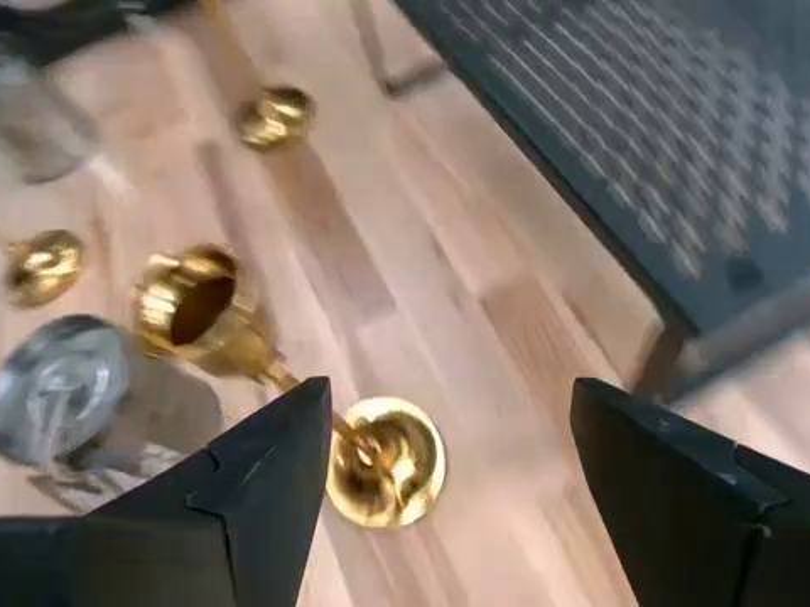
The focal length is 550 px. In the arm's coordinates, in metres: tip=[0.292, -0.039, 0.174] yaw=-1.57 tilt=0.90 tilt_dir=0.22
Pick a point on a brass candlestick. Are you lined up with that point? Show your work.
Brass candlestick: pixel (46, 258)
Spot straight below the gripper: (532, 523)
Offset right in the picture ~ -0.340 m
Offset up in the picture ~ 0.192 m
Picture right, in the arm's axes = (cos(yaw), sin(yaw)) = (cos(-1.57), sin(-1.57)) = (0.001, -1.000)
Picture up, in the arm's axes = (-sin(yaw), cos(yaw)) = (1.000, 0.001)
Move = offset right * picture right + offset up * picture up = -0.340 * (0.001, -1.000) + 0.192 * (1.000, 0.001) = (0.192, 0.340) m
Target = tip + move = (0.292, -0.039) + (0.192, 0.340) = (0.484, 0.301) m
Length of the move = sqrt(0.192**2 + 0.340**2) = 0.390 m
Lined up (within 0.02 m)? 0.390 >= 0.02, so no
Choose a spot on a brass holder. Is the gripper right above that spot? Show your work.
Brass holder: pixel (274, 118)
Spot straight below the gripper: (532, 523)
Offset right in the picture ~ -0.171 m
Offset up in the picture ~ 0.306 m
Picture right, in the arm's axes = (cos(yaw), sin(yaw)) = (cos(-1.57), sin(-1.57)) = (0.001, -1.000)
Picture up, in the arm's axes = (-sin(yaw), cos(yaw)) = (1.000, 0.001)
Move = offset right * picture right + offset up * picture up = -0.171 * (0.001, -1.000) + 0.306 * (1.000, 0.001) = (0.306, 0.171) m
Target = tip + move = (0.292, -0.039) + (0.306, 0.171) = (0.598, 0.132) m
Length of the move = sqrt(0.306**2 + 0.171**2) = 0.351 m
Lined up (within 0.02 m)? 0.351 >= 0.02, so no
